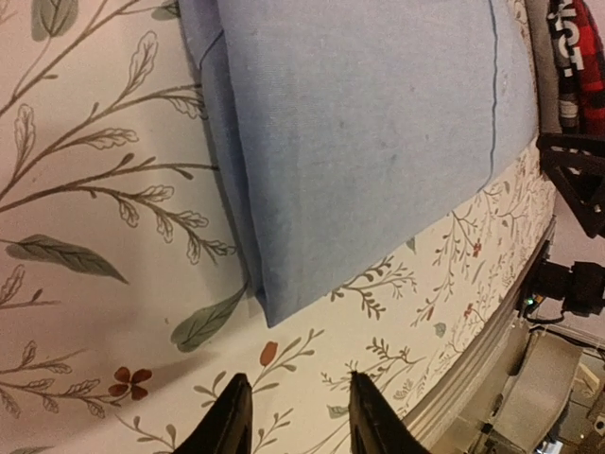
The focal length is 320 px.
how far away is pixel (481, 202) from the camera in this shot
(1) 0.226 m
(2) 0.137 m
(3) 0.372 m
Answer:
1
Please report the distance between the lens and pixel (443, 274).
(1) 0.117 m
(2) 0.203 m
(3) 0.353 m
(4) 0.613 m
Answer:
2
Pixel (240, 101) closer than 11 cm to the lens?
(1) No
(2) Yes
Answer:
2
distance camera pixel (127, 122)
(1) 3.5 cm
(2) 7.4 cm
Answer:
2
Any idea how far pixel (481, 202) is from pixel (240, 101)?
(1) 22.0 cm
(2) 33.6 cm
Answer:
1
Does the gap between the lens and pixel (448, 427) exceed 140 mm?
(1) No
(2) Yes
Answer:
2
